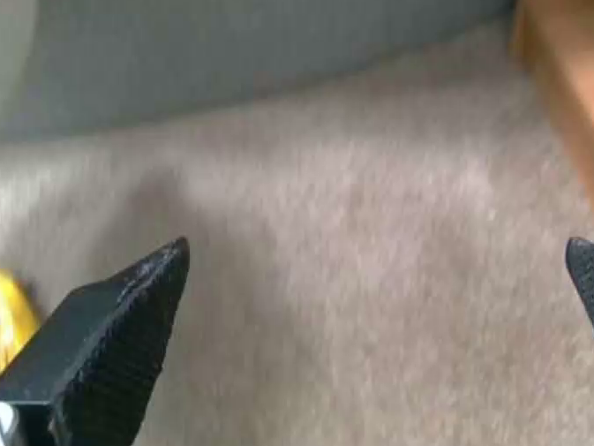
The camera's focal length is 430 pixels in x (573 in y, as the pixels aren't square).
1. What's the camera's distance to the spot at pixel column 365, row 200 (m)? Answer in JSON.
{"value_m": 0.424}
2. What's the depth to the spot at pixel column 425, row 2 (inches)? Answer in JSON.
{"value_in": 19.5}
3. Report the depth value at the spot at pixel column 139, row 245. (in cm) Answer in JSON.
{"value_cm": 43.6}
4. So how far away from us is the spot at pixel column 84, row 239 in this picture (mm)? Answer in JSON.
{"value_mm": 445}
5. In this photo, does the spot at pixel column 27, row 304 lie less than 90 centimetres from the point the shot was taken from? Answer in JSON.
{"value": true}
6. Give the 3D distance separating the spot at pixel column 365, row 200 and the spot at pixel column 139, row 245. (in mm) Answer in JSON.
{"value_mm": 225}
